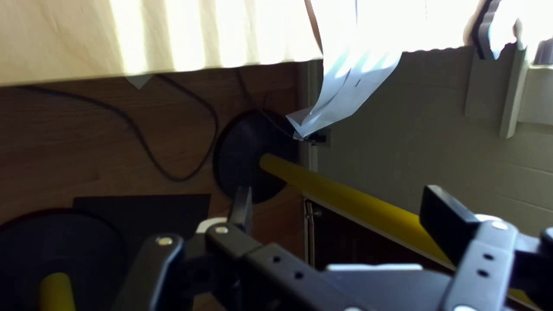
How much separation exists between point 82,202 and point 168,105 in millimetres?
334

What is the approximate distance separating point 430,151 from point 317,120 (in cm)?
72.6

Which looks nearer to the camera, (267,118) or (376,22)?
(376,22)

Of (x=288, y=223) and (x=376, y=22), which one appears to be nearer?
(x=376, y=22)

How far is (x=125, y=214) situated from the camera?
88.4 cm

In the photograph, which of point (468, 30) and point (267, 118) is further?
point (267, 118)

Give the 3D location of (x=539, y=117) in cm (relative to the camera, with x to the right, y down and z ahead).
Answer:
(57.6, -8.9, 70.2)

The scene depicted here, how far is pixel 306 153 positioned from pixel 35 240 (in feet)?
2.971

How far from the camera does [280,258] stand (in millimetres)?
92

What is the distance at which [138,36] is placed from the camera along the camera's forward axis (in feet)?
0.535

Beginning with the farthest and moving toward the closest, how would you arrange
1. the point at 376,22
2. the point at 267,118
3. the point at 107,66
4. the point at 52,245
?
1. the point at 267,118
2. the point at 52,245
3. the point at 376,22
4. the point at 107,66

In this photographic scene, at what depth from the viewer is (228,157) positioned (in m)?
1.024

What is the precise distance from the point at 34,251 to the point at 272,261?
90.6 cm

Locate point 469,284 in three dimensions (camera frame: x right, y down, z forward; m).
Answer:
(0.047, 0.032, 0.079)

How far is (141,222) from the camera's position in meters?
0.917

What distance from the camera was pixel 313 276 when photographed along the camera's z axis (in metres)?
0.085

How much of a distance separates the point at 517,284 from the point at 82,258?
3.146 feet

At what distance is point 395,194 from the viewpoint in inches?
42.14

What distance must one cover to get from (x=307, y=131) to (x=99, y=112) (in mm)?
640

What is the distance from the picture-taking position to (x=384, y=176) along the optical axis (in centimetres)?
108.8

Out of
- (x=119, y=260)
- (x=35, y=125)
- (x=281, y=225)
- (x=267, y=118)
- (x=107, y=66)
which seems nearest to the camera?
(x=107, y=66)

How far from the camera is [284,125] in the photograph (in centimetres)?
115.9

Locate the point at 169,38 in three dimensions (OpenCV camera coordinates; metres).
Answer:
(-0.060, -0.065, 0.173)
